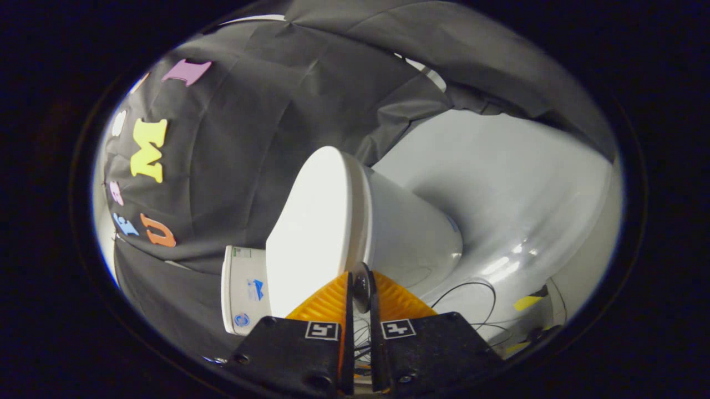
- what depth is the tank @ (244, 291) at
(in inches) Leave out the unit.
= 14.2
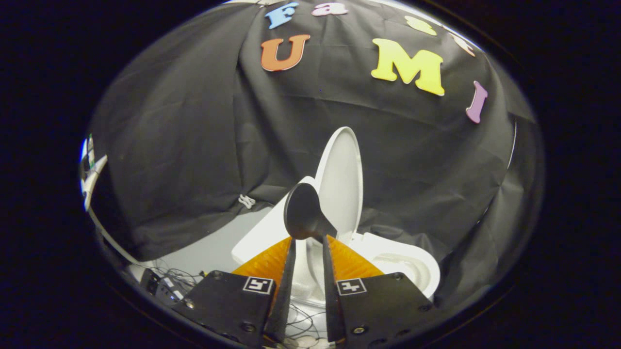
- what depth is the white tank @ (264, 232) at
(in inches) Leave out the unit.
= 11.7
